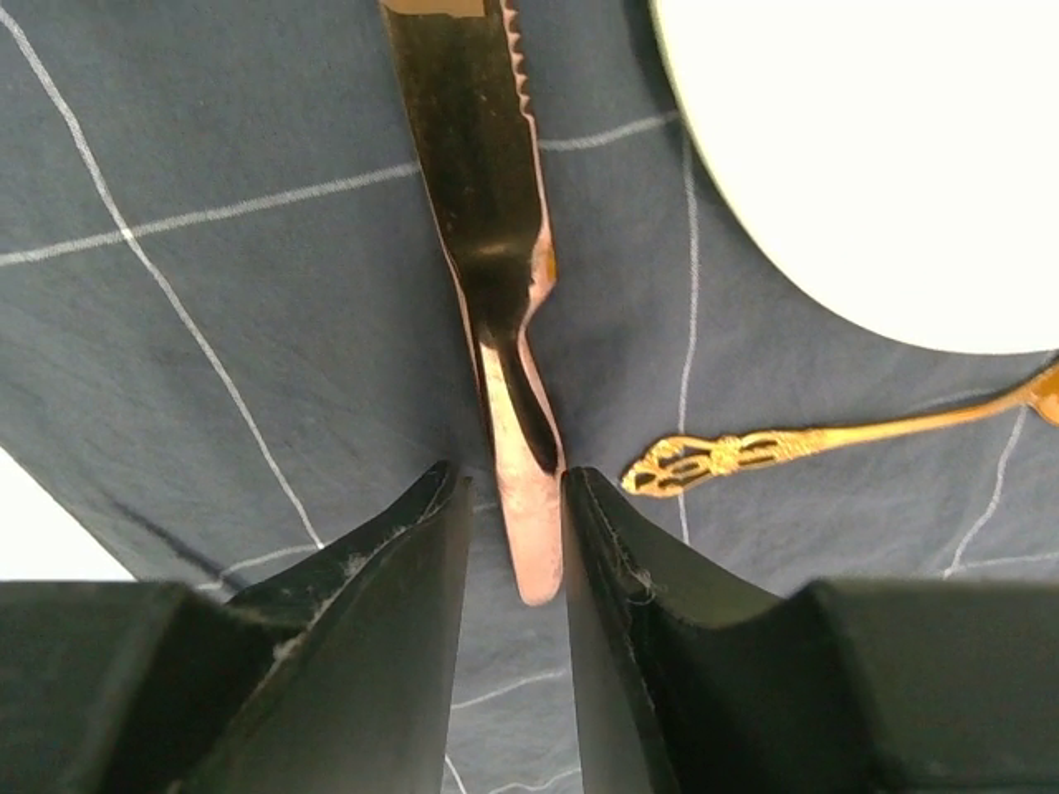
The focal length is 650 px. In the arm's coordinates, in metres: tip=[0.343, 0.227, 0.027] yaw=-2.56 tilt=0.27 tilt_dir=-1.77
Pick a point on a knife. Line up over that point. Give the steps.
Knife: at (457, 57)
Spot straight below the gripper: (514, 473)
Offset right in the picture: about -0.009 m
Offset up in the picture: about 0.087 m
Picture right, in the arm's axes = (cos(yaw), sin(yaw)) = (cos(-2.56), sin(-2.56)) = (-0.836, -0.549)
Picture up, in the arm's axes = (-sin(yaw), cos(yaw)) = (0.549, -0.836)
Move = offset right * picture right + offset up * picture up = -0.009 * (-0.836, -0.549) + 0.087 * (0.549, -0.836) = (0.055, -0.068) m
New position = tip + move = (0.343, 0.227) + (0.055, -0.068) = (0.398, 0.159) m
Distance to move = sqrt(0.055^2 + (-0.068)^2) = 0.087 m
Lined up before moving (within 0.02 m)? 0.087 >= 0.02, so no
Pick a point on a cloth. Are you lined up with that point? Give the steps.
Cloth: at (234, 351)
Spot straight below the gripper: (514, 473)
Offset right in the picture: about -0.052 m
Offset up in the picture: about 0.037 m
Picture right, in the arm's axes = (cos(yaw), sin(yaw)) = (cos(-2.56), sin(-2.56)) = (-0.836, -0.549)
Picture up, in the arm's axes = (-sin(yaw), cos(yaw)) = (0.549, -0.836)
Move = offset right * picture right + offset up * picture up = -0.052 * (-0.836, -0.549) + 0.037 * (0.549, -0.836) = (0.064, -0.002) m
New position = tip + move = (0.343, 0.227) + (0.064, -0.002) = (0.407, 0.225) m
Distance to move = sqrt(0.064^2 + (-0.002)^2) = 0.064 m
Lined up (within 0.02 m)? 0.064 >= 0.02, so no
